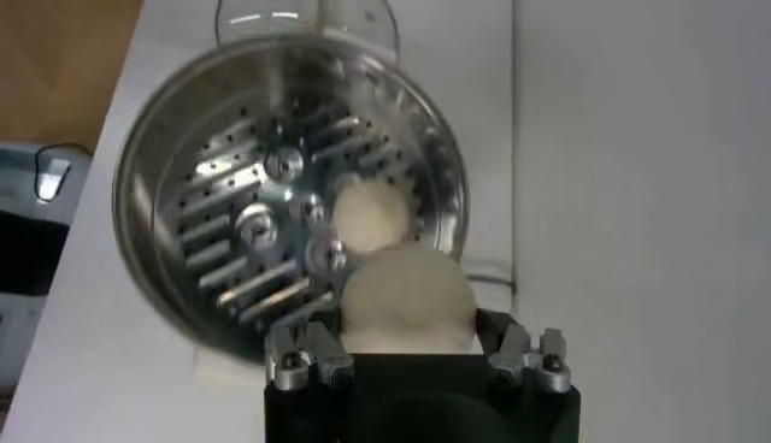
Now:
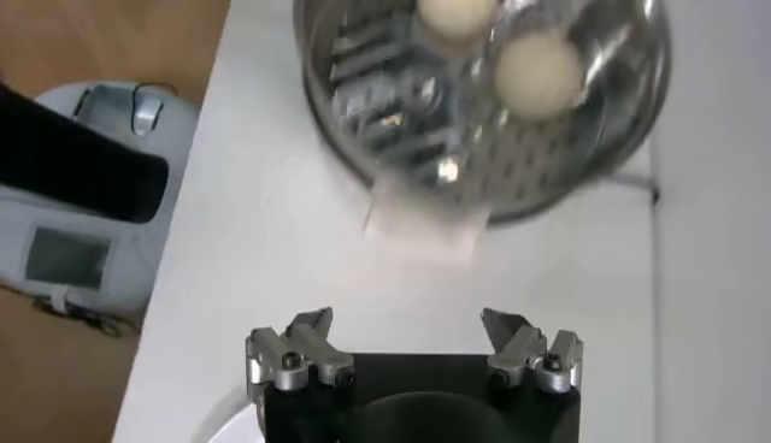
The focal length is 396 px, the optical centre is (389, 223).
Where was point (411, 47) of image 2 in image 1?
[255, 190]
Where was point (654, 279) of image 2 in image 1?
hidden
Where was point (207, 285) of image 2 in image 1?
[69, 407]
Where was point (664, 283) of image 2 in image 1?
hidden
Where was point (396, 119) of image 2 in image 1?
[237, 263]
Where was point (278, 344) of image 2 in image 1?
on the gripper
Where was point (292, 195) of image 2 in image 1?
hidden
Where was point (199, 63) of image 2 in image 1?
hidden
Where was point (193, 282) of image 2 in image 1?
[53, 405]
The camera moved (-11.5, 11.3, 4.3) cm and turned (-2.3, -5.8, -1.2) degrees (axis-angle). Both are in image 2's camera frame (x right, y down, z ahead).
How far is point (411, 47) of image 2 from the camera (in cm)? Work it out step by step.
In image 1: (255, 190)
Lens distortion: small
Without the rotation = (255, 190) rotated by (2.3, 5.8, 1.2) degrees = (299, 173)
Parallax in y = 173 − 47 = 126 px
Pixels from centre = 173 − 223 = -50 px
Depth = (focal length × move down − pixels from centre × move ahead) / parallax = (396 × 11.3 − (-50) × 4.3) / 126 = (4474.8 − (-215)) / 126 = 4689.8 / 126 = 37.2 cm
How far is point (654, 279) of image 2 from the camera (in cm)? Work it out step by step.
In image 1: hidden, so can't triangulate
Estimated depth ≈ 50.1 cm
